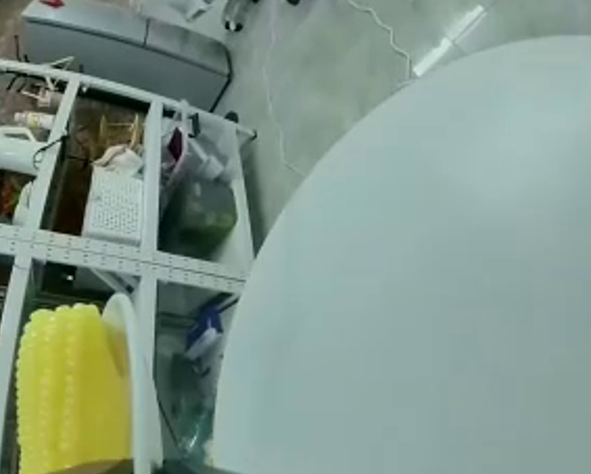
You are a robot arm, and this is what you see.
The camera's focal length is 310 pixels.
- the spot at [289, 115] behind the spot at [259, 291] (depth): 1.27 meters
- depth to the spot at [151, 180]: 1.19 meters
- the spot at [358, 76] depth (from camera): 1.28 meters
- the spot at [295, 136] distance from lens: 1.52 meters
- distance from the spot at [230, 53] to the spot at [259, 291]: 2.56 meters
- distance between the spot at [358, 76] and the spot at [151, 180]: 0.90 meters
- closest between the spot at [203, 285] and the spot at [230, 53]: the spot at [203, 285]
